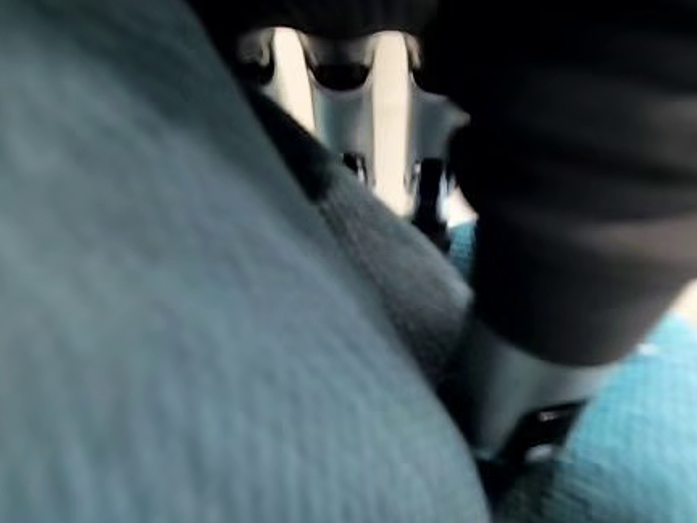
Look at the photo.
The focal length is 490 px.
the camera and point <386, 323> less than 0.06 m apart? No.
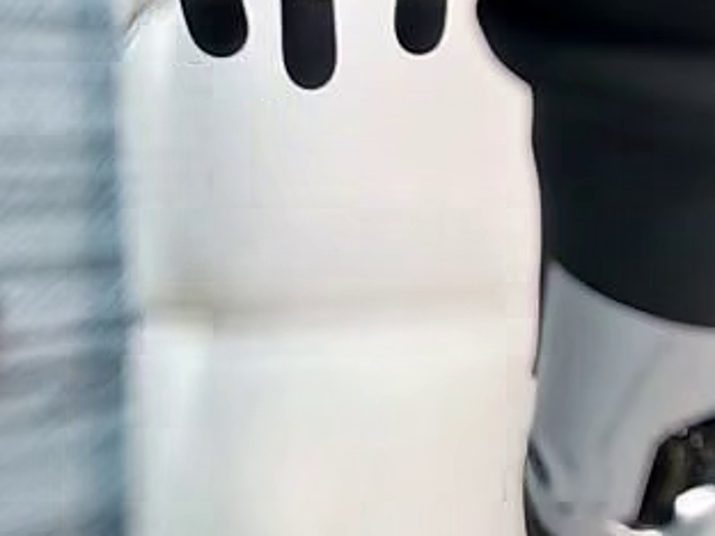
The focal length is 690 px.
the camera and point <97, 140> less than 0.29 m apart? No.
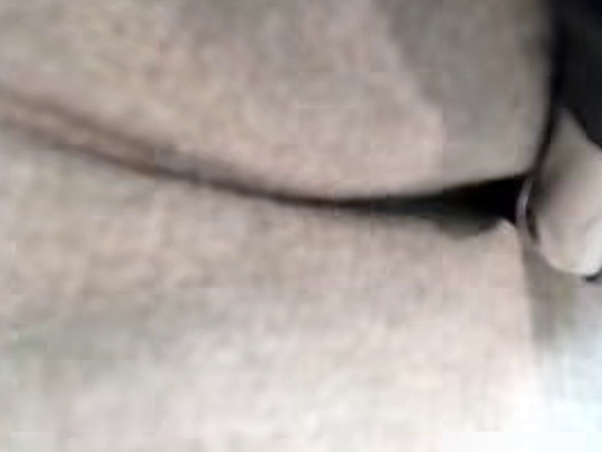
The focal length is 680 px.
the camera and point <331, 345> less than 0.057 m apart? No.
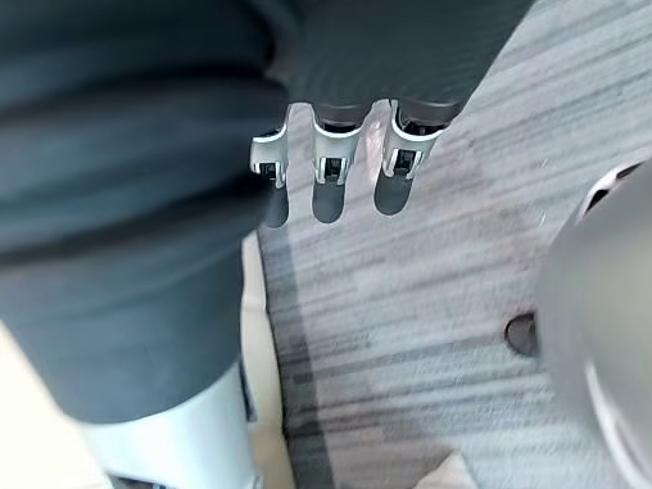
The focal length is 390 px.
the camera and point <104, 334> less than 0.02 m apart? No.
